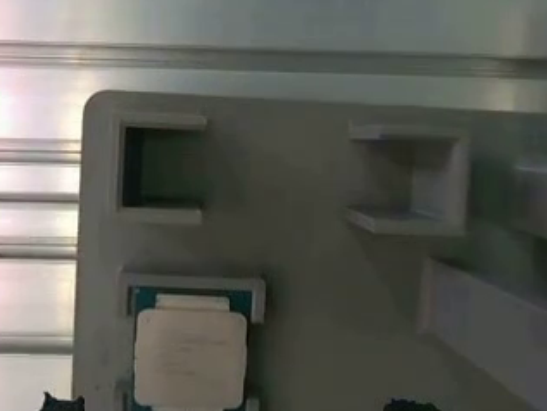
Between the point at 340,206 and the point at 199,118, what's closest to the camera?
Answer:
point at 199,118
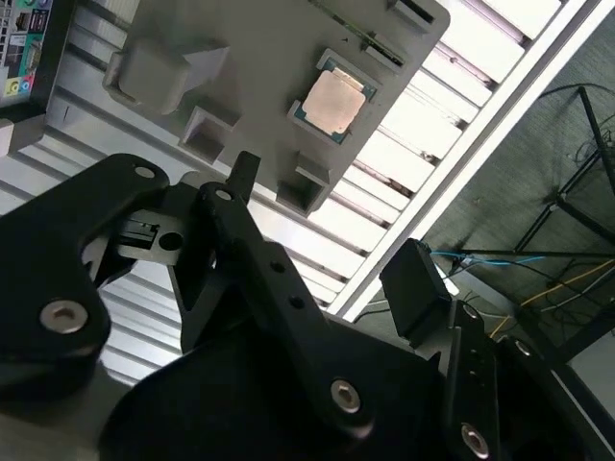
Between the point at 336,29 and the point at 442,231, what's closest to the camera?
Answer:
point at 336,29
